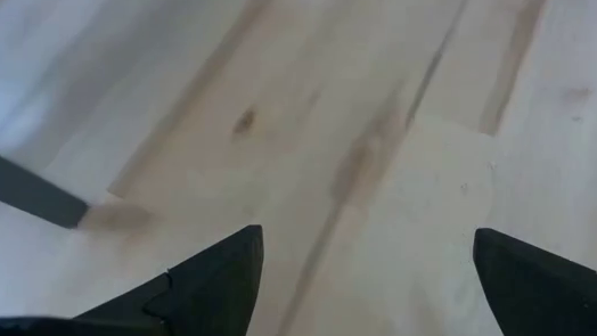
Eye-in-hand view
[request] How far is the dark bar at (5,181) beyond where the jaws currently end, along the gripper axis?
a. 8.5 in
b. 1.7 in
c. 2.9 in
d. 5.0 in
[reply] b.
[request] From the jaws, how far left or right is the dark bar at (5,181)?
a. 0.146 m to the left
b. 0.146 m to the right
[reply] a.
